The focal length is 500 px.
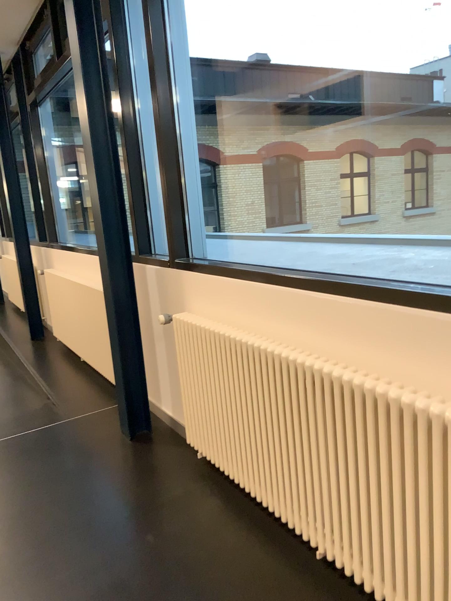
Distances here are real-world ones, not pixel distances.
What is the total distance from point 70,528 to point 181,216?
1685mm

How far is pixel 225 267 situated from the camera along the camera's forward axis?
2350 millimetres

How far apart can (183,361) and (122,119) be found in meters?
1.59

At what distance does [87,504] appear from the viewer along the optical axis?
2420 mm

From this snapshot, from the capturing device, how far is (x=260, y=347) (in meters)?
1.93

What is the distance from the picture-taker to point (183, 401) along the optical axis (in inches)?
106

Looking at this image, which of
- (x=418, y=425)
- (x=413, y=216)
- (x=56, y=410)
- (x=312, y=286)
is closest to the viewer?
(x=418, y=425)

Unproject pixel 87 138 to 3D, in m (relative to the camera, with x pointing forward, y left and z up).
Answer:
(2.82, 0.78, 0.88)

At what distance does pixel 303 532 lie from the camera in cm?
192

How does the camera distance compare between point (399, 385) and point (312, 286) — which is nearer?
point (399, 385)

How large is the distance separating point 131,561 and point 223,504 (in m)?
0.49

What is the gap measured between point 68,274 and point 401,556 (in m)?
3.55

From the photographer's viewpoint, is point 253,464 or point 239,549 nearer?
point 239,549

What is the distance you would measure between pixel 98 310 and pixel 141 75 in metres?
1.83

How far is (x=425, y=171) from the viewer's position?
462cm

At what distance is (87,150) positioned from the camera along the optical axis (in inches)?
112

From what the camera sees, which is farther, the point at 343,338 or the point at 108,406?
the point at 108,406

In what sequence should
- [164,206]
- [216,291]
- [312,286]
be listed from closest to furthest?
[312,286] < [216,291] < [164,206]

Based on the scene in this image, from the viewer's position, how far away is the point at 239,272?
221cm

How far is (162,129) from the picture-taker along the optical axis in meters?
2.72

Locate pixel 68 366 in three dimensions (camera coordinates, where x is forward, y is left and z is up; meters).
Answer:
(4.64, 1.46, -0.68)

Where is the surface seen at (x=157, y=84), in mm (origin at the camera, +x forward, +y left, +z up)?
(2701, 364, 1138)

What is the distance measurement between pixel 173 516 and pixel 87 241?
2.64 m
